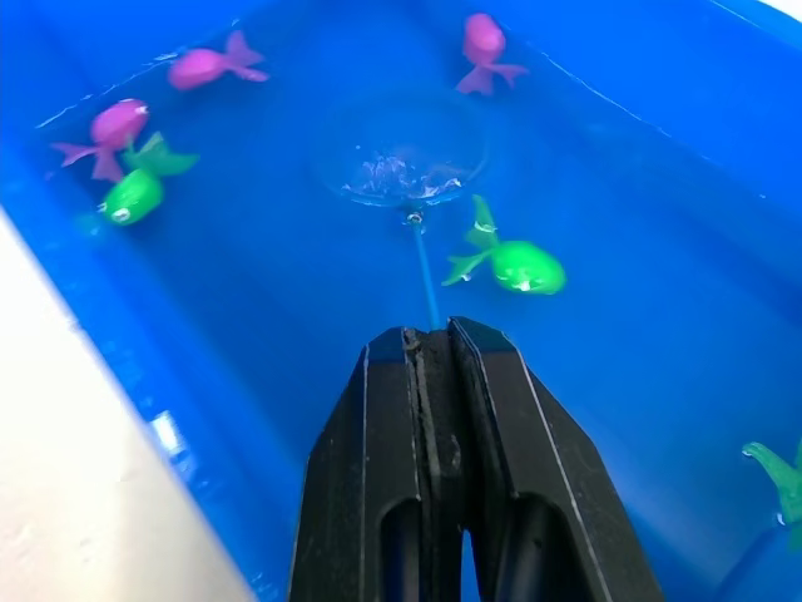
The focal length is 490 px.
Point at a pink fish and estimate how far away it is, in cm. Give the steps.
Position in the image: (202, 65)
Edge pixels: (171, 65), (260, 55)
Size in pixels = sqrt((260 - 171)^2 + (65 - 55)^2) = 90 px
Actual size: about 3.5 cm
Depth = focal length * actual size / size in pixels = 490 * 3.5 / 90 = 19.1 cm
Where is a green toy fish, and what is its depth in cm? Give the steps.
Position in the image: (524, 269)
Edge pixels: (474, 245), (564, 280)
Size in pixels = sqrt((564 - 474)^2 + (280 - 245)^2) = 97 px
Actual size: about 3.2 cm
Depth = focal length * actual size / size in pixels = 490 * 3.2 / 97 = 16.2 cm
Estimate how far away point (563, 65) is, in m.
0.199
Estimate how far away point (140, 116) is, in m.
0.182
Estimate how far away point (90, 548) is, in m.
0.149
